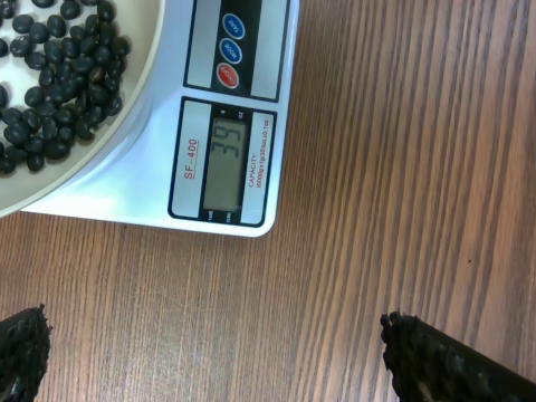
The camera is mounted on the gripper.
Query: Is the separation between the scale at x=185, y=176 and the tool tip below 9 centimeters? Return JSON.
Result: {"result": false}
Query: Report the depth value at the display at x=222, y=191. Use cm. Return JSON.
Result: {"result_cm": 20.5}
